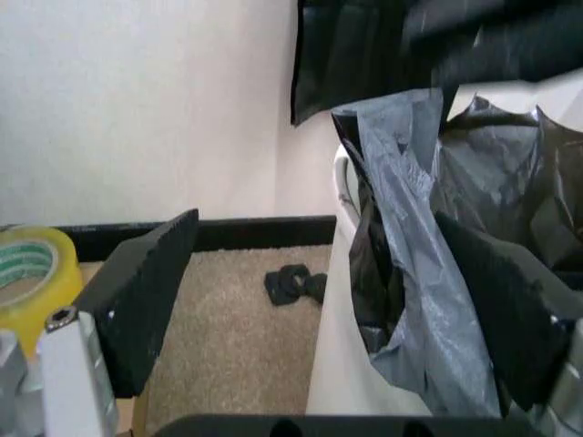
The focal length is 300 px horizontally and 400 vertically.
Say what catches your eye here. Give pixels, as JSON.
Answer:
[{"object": "garbage bag", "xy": [410, 274]}]

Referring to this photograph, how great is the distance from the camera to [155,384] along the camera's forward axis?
37.4 centimetres

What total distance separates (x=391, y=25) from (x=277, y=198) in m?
0.271

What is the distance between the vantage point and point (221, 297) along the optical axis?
1.577ft

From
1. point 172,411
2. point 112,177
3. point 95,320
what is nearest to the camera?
point 95,320

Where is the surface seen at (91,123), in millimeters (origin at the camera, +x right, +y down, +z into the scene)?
(-271, -99, 398)

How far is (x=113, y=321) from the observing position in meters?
0.072

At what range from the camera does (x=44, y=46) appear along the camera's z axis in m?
0.349

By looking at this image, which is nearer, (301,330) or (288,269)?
(301,330)

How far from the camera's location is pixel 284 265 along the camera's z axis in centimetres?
55.2

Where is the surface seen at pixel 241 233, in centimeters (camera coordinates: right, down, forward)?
(-9.0, 1.8, 54.8)

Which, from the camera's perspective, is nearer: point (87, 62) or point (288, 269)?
point (87, 62)

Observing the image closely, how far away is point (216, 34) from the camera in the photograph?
15.49 inches

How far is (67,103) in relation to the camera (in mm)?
381

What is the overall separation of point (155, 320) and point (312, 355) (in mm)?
379

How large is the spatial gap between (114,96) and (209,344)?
285mm

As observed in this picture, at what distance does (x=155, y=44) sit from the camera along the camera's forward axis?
37.9cm

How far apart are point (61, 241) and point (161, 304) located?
0.345 metres
